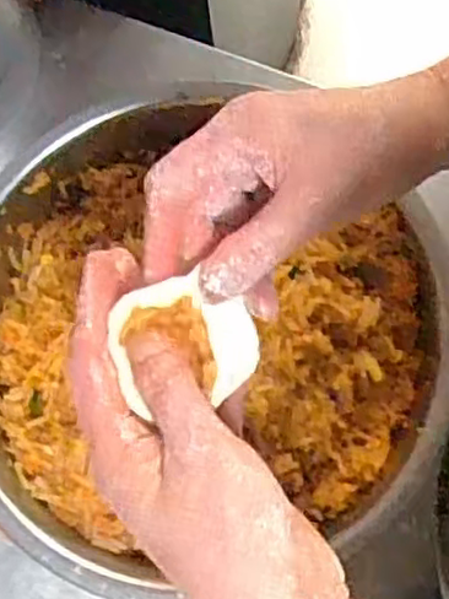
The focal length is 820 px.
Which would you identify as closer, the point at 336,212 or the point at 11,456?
the point at 336,212

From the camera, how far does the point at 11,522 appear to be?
45.4 cm

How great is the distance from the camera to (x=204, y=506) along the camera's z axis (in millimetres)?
265

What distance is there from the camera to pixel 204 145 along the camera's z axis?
288 mm

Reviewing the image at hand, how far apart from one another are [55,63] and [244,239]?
36.9 centimetres

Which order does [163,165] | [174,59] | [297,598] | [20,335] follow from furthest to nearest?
[174,59] > [20,335] > [163,165] > [297,598]

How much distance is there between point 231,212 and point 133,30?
0.339 m

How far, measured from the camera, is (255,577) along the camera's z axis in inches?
10.25

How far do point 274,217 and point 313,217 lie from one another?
0.014 metres

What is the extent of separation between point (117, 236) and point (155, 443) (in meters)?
0.261

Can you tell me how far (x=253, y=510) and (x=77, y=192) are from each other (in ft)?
1.005

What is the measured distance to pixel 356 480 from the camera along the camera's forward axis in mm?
470

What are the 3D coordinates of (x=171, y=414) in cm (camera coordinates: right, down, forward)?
(-1.8, 3.7, 27.9)

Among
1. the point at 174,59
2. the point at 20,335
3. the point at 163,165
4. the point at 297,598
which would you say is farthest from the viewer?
the point at 174,59

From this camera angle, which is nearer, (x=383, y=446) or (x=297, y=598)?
(x=297, y=598)

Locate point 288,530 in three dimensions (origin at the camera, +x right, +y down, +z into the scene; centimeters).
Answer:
(2.0, 7.2, 26.7)

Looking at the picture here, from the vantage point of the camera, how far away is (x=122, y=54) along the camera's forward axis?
0.611 meters

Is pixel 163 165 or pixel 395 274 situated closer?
pixel 163 165

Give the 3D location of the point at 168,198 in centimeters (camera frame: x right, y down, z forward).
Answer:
(-2.0, -3.7, 29.5)

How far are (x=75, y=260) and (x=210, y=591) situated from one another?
297 mm

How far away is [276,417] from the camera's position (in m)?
0.450

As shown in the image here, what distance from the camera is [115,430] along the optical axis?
11.22 inches

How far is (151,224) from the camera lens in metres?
0.298
